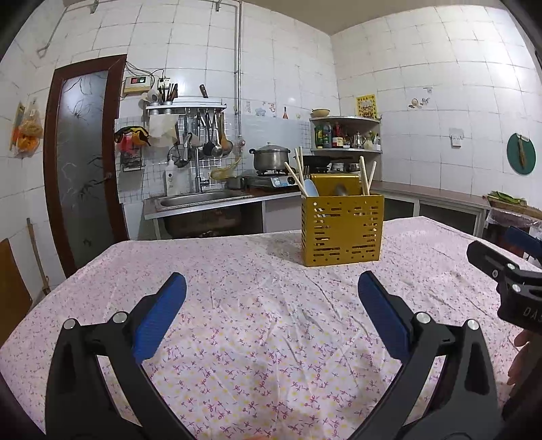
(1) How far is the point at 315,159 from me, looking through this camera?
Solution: 156.0 centimeters
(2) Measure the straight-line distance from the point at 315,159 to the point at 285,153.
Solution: 31.0 centimeters
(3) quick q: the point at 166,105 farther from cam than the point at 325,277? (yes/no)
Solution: yes
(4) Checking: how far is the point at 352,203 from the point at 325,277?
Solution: 13.6 centimeters
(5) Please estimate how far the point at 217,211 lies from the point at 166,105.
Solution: 83.3 centimeters
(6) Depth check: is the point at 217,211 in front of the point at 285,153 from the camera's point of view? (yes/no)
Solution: yes
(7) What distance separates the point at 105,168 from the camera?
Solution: 106.0 centimeters
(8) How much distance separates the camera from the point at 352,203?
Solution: 34.7 centimeters
